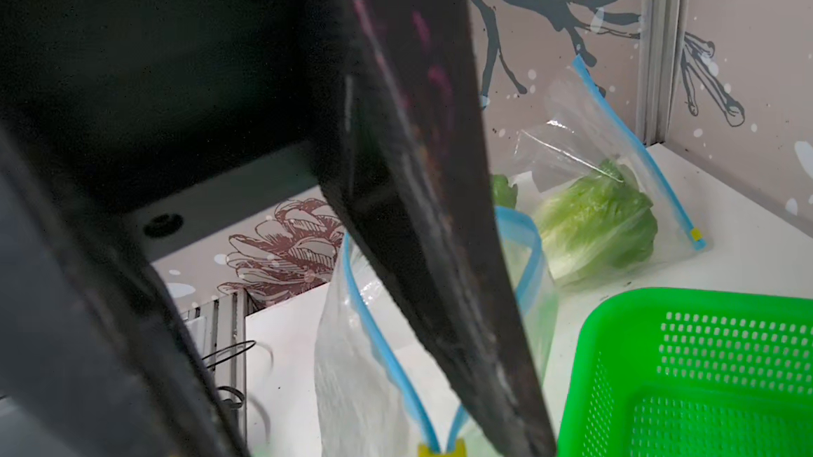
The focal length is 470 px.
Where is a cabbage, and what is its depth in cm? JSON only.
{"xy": [595, 223], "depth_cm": 52.7}
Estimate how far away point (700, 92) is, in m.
0.717
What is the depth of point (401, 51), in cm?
6.5
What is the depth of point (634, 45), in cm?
73.6
